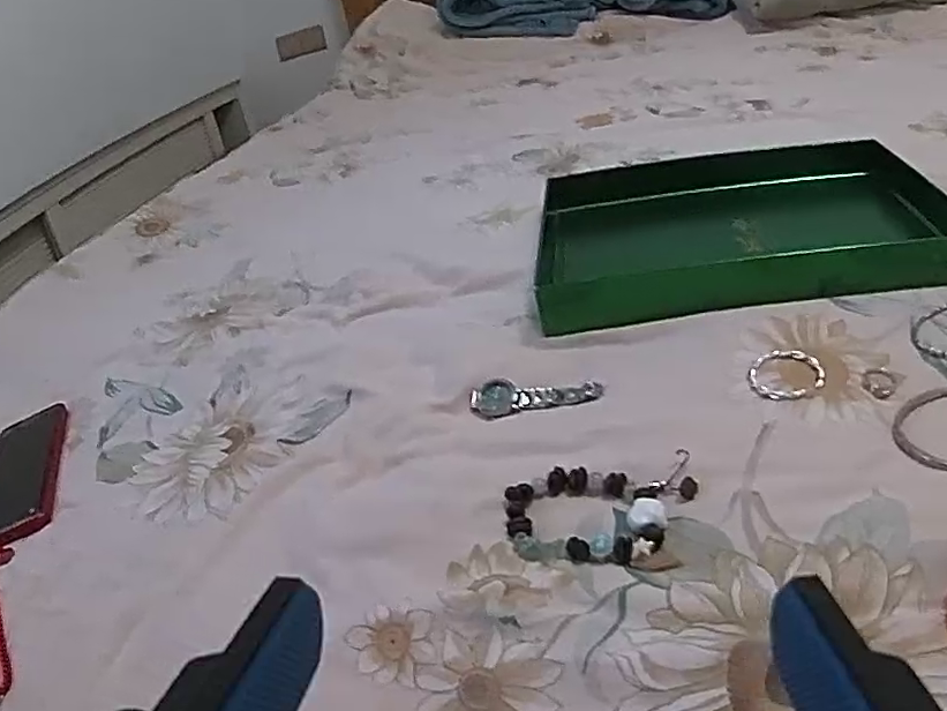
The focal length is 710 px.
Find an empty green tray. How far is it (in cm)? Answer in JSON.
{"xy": [754, 296], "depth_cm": 41.4}
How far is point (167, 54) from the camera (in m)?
1.65
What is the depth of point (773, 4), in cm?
128.4
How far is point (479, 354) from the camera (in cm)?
44.2
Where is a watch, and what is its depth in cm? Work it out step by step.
Position in the image: (535, 396)
Edges: (470, 404), (594, 382)
Apparent size = √((594 - 470)² + (404 - 382)²) = 126 px
Real size ≈ 7.0 cm
Distance from the camera = focal length × real size / apparent size = 710 × 7.0 / 126 = 39.4 cm
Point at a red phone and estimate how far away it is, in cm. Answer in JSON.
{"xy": [22, 463], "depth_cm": 44.2}
